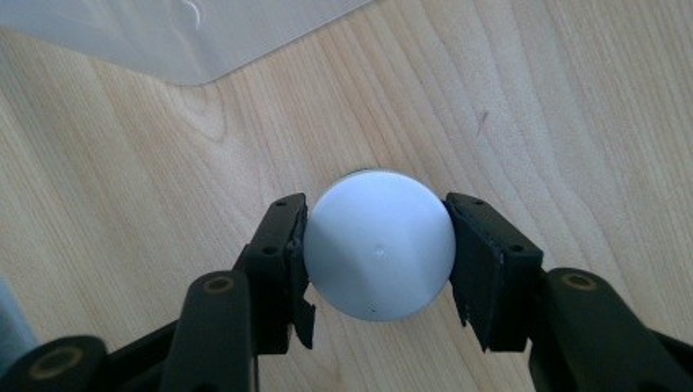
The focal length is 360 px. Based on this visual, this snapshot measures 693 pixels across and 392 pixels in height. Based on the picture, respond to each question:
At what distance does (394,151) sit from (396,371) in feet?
0.32

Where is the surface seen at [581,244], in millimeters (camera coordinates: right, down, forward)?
(98, 20, 147)

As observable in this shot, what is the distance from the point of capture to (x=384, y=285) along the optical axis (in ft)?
0.29

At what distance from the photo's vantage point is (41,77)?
148mm

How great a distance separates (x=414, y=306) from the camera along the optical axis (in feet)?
0.30

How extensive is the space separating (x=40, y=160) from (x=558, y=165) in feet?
0.72

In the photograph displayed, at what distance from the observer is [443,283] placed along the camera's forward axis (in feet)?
0.30

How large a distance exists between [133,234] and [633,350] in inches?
6.65

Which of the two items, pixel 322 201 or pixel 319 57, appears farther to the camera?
pixel 319 57

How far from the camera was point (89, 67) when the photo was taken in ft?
0.48

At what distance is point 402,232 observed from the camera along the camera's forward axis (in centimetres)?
8.9

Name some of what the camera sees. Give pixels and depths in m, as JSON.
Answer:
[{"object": "small bottle", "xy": [380, 244], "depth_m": 0.089}]

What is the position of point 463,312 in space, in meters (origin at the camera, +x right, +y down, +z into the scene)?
(0.030, 0.029, 0.089)

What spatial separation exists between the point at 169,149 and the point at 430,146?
109 millimetres

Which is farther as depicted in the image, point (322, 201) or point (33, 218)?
point (33, 218)

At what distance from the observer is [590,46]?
0.14 m

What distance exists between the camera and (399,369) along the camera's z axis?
0.16 meters
